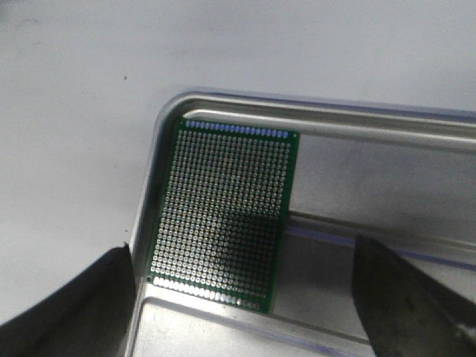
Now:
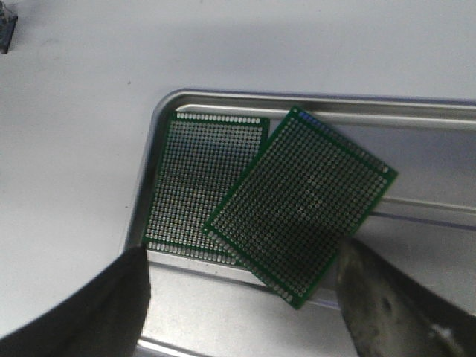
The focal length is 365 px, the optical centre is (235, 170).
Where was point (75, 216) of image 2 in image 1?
[67, 239]
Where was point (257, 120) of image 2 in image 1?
[285, 134]
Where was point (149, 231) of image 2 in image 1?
[155, 264]
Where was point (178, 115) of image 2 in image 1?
[188, 124]
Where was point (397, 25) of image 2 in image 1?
[463, 18]
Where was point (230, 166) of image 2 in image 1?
[251, 190]
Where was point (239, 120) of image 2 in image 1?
[261, 132]
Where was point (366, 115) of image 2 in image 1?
[422, 135]
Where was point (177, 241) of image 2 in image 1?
[188, 277]
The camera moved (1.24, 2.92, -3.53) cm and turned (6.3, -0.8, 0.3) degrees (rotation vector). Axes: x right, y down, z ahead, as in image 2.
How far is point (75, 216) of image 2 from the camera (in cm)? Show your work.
In image 1: (67, 239)
Lens distortion: small
Without the rotation = (67, 239) rotated by (-6.3, 0.8, -0.3) degrees = (69, 282)
Disparity in y = 282 - 216 = 66 px
Pixels from centre = 282 - 170 = 112 px
Depth = (focal length · move down - pixels from centre · move ahead) / disparity = (365 · 2.92 - 112 · (-3.53)) / 66 = (1065.8 - (-395.36)) / 66 = 1461.16 / 66 = 22.1 cm
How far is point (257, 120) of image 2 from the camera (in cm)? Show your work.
In image 1: (285, 134)
Lens distortion: small
Without the rotation = (285, 134) rotated by (-6.3, 0.8, -0.3) degrees = (290, 174)
Disparity in y = 174 - 120 = 54 px
Pixels from centre = 174 - 170 = 4 px
Depth = (focal length · move down - pixels from centre · move ahead) / disparity = (365 · 2.92 - 4 · (-3.53)) / 54 = (1065.8 - (-14.12)) / 54 = 1079.92 / 54 = 20.0 cm
